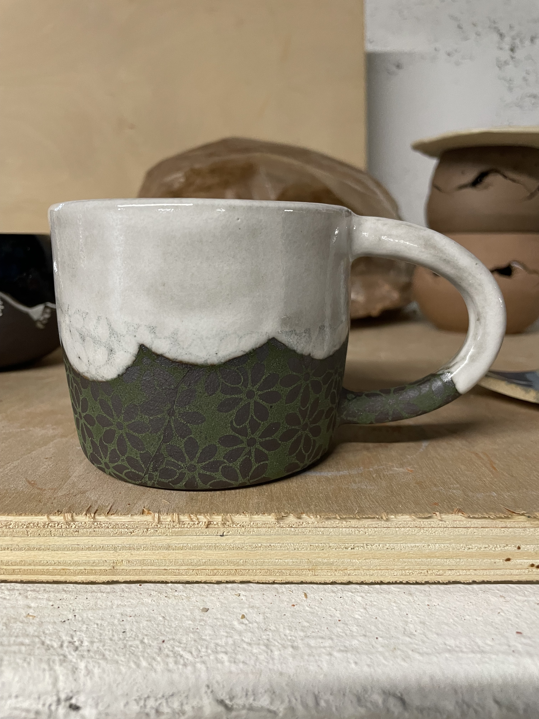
<question>How far into the scene is the point at (521, 576), counting from the camera, in cm? Roughly is fine.</question>
<answer>Approximately 21 centimeters</answer>
<question>the depth at the ceramic mug, in cm? Roughly is fine.</question>
<answer>Approximately 21 centimeters</answer>
<question>What distance separates the mug handle from the camera, in cm? Roughly is fine.</question>
<answer>Approximately 24 centimeters</answer>
<question>What's the camera depth reading for the point at (367, 551), in cm? Roughly is fine.</question>
<answer>Approximately 21 centimeters</answer>
<question>Estimate how far from the lens the point at (17, 571) is. (Unit: cm) Roughly is fine.</question>
<answer>Approximately 21 centimeters</answer>
<question>How far is the point at (279, 427) from me, looking through this camera, in cm? Roughly is fine.</question>
<answer>Approximately 22 centimeters</answer>
<question>Give me the direct distance from the point at (521, 576) to the point at (17, 571). (Unit: cm) Roughly is fine.</question>
<answer>Approximately 13 centimeters</answer>
